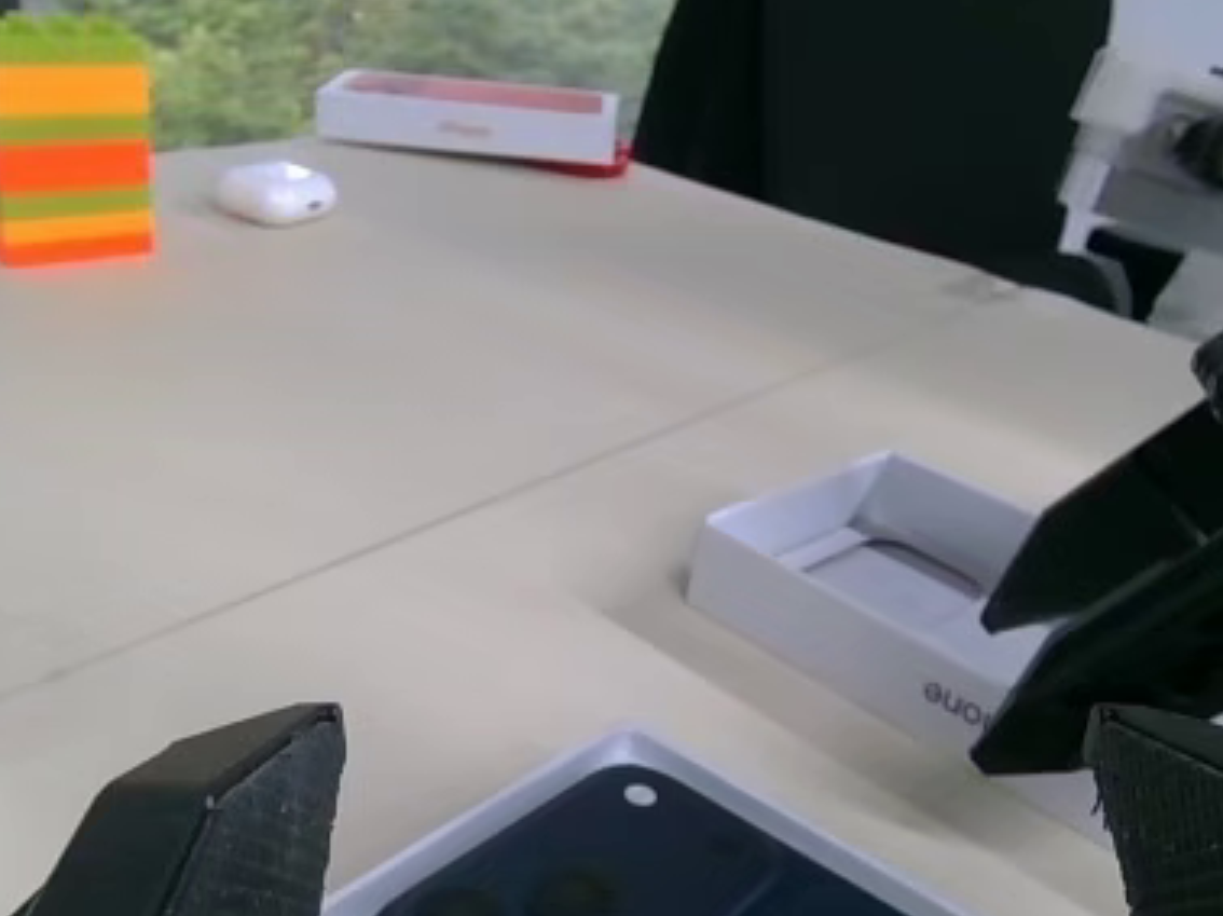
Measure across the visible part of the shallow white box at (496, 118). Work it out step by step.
Real span ≈ 16.5 cm
Opposite edges: (317, 102), (617, 130)
Apparent span = √((617 − 317)² + (130 − 102)²) = 301 px
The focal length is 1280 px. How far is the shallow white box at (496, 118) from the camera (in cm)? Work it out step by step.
Depth = focal length × real span ÷ apparent span = 1280 × 16.5 ÷ 301 = 70.2 cm
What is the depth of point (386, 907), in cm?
20.1
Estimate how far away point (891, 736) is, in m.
0.29
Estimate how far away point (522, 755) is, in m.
0.26
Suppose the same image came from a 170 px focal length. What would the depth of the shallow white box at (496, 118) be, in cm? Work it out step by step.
Depth = focal length × real span ÷ apparent span = 170 × 16.5 ÷ 301 = 9.3 cm
